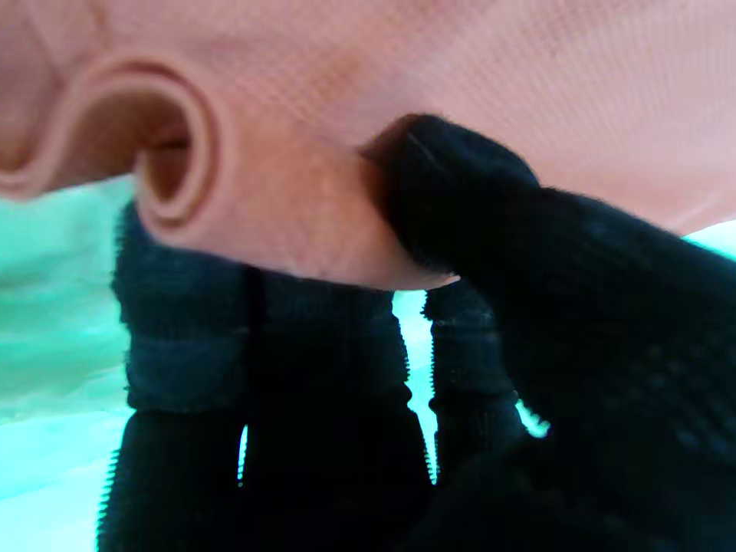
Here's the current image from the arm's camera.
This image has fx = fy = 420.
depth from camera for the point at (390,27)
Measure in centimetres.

Roughly 6.6 centimetres from the viewpoint.

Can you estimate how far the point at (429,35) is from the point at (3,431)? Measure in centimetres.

Looks like 17.1 centimetres.

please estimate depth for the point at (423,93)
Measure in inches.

3.1 inches.

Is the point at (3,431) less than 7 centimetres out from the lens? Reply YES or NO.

NO

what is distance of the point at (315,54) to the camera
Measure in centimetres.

I'd say 6.5 centimetres.

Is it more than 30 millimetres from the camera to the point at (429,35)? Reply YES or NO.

YES

